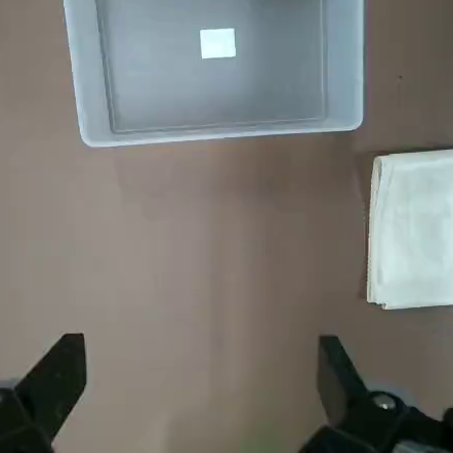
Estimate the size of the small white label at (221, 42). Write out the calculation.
Real size ≈ 4.7 cm
Endpoints: (200, 44), (234, 42)
Size in the image = √((234 - 200)² + (44 - 42)²) = 34 px
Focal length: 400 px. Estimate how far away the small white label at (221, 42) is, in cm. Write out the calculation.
Distance = focal length · real size / size in the image = 400 · 4.7 / 34 = 55.3 cm
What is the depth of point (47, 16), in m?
0.509
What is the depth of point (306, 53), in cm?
53.8
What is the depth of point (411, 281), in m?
0.599
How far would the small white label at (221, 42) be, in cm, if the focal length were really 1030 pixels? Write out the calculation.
Distance = focal length · real size / size in the image = 1030 · 4.7 / 34 = 142.4 cm
